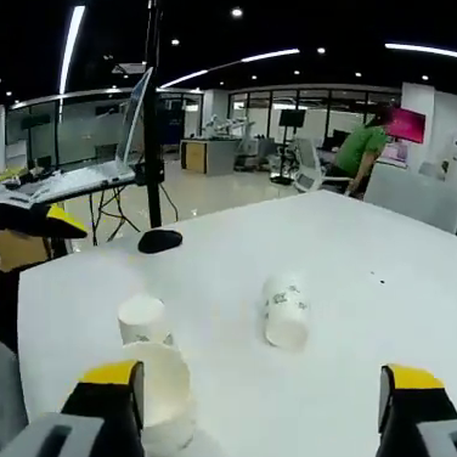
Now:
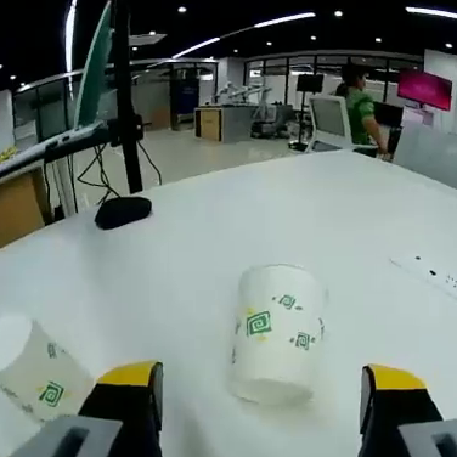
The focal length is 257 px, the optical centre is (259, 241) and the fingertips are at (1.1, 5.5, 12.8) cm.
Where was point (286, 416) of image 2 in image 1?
[296, 355]
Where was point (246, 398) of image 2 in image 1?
[272, 343]
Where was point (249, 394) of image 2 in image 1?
[275, 339]
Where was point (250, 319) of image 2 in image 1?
[274, 296]
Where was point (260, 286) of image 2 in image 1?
[278, 281]
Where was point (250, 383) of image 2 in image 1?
[278, 328]
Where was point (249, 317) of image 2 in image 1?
[273, 296]
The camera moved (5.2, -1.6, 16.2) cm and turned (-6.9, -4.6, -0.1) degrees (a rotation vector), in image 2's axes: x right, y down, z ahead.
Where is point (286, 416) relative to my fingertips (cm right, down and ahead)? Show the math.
Same point in image 1: (296, 355)
Lens distortion: too large to triangulate
Depth by eye ≈ 14.8 cm
Right of the camera ≈ 1.9 cm
Down from the camera ≈ 12.2 cm
Offset = (right, down, depth) - fingertips = (1.9, 12.2, 14.8) - (1.1, 5.5, 12.8) = (0.8, 6.7, 2.0) cm
Between the fingers? no
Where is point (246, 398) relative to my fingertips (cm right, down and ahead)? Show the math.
Same point in image 1: (272, 343)
Lens distortion: too large to triangulate
Depth by eye ≈ 15.2 cm
Right of the camera ≈ -0.9 cm
Down from the camera ≈ 10.7 cm
Offset = (right, down, depth) - fingertips = (-0.9, 10.7, 15.2) - (1.1, 5.5, 12.8) = (-2.0, 5.2, 2.4) cm
Between the fingers? no
